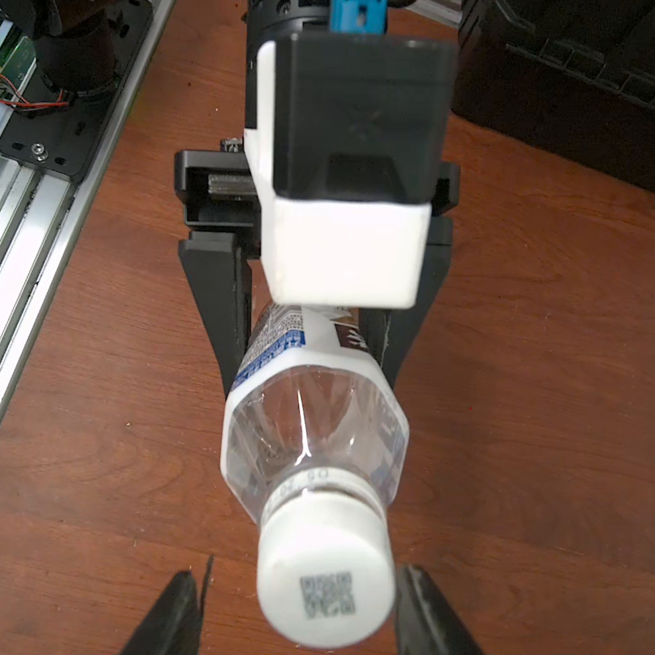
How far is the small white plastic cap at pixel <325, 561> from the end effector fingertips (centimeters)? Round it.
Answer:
2 cm
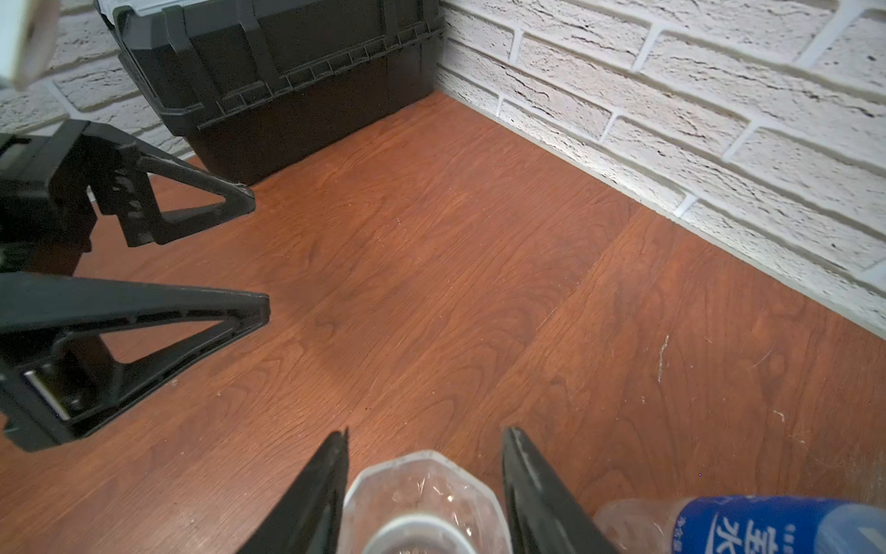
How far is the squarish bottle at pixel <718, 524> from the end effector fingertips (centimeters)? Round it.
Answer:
16 cm
